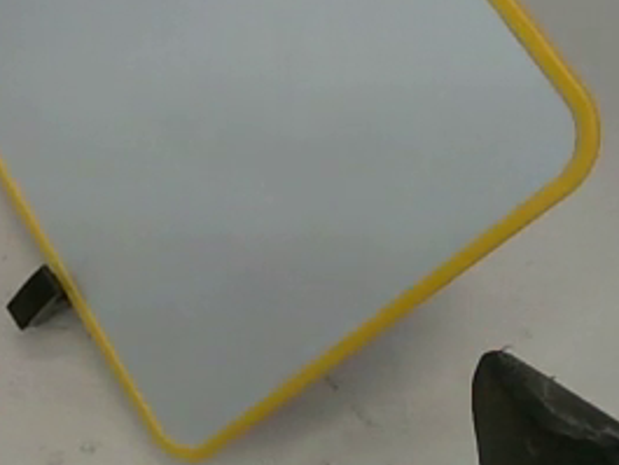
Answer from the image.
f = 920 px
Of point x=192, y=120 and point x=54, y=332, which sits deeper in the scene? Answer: point x=54, y=332
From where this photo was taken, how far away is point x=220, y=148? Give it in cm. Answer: 32.1
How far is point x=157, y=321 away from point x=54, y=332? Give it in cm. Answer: 6.9
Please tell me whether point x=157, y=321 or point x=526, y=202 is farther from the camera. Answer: point x=157, y=321
